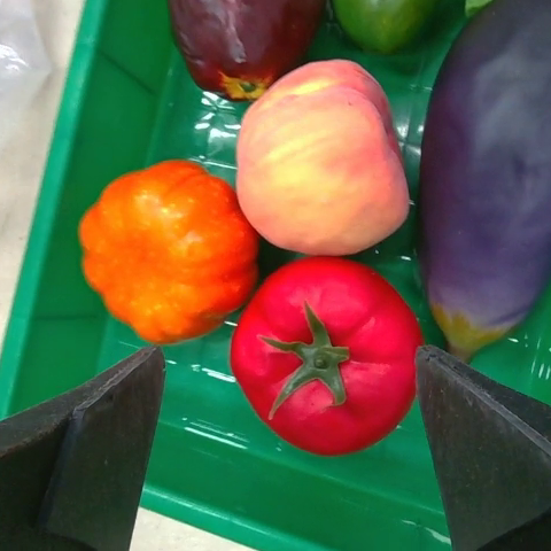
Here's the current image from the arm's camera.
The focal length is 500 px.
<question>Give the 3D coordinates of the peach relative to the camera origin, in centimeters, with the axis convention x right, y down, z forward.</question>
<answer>0.9, -3.4, 18.1</answer>
